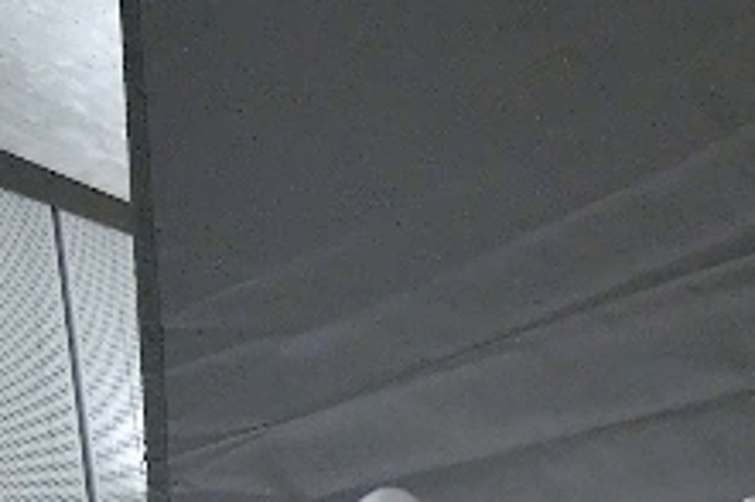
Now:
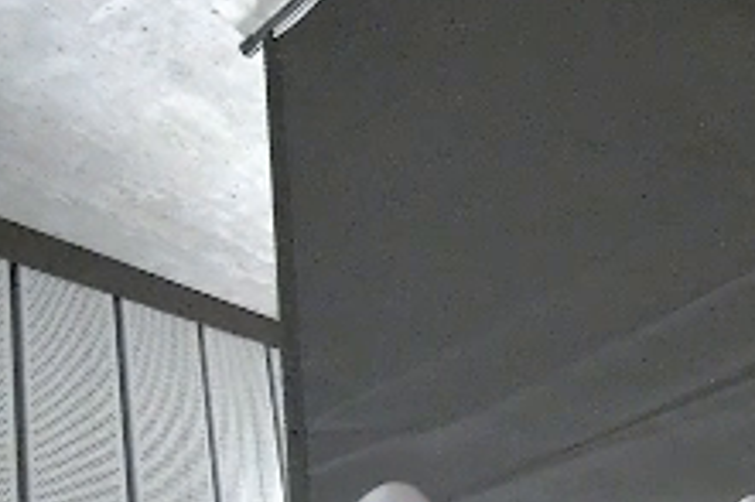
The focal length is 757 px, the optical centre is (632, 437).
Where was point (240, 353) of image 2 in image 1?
[100, 243]
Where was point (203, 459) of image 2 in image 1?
[60, 358]
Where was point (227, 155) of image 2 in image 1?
[77, 15]
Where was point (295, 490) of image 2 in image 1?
[151, 392]
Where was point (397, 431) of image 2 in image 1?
[262, 333]
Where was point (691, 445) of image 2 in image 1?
[566, 360]
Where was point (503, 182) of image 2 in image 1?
[380, 70]
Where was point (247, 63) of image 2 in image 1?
out of view
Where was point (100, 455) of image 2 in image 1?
out of view
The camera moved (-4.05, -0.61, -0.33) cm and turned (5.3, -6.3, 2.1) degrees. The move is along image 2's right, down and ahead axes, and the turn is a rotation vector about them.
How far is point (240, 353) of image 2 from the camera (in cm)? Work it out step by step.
Match in image 1: (100, 243)
Lens distortion: small, but non-square pixels can throw off triangulation
Depth by eye ≈ 183.5 cm
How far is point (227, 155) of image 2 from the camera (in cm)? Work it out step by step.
Match in image 1: (77, 15)
Lens distortion: small, but non-square pixels can throw off triangulation
Depth by eye ≈ 142.2 cm
